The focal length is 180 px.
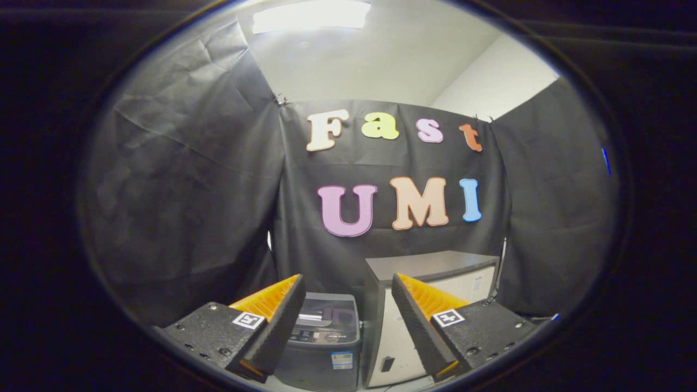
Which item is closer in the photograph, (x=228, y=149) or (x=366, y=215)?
(x=228, y=149)

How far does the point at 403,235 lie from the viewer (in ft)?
2.566

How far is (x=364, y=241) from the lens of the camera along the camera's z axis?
770mm

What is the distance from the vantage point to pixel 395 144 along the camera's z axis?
90.5 centimetres

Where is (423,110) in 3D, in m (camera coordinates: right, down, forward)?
(0.484, -0.723, 0.994)

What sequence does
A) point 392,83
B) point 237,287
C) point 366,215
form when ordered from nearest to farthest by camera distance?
point 237,287 → point 366,215 → point 392,83

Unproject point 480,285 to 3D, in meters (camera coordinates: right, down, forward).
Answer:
(0.338, 0.249, 0.333)

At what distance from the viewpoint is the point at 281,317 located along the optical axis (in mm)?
74

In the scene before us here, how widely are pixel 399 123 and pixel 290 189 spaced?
76.1 centimetres

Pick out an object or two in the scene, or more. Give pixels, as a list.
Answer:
- white cabinet (393, 338)
- cable (496, 291)

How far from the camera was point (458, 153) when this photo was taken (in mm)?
912

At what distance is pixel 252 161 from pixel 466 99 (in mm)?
1975

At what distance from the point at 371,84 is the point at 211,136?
6.354ft

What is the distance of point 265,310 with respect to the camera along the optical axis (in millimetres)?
76

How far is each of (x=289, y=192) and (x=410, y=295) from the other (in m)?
0.785

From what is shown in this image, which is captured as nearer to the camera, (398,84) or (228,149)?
(228,149)

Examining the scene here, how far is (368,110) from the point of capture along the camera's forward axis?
0.979 metres

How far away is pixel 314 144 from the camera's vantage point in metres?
0.900
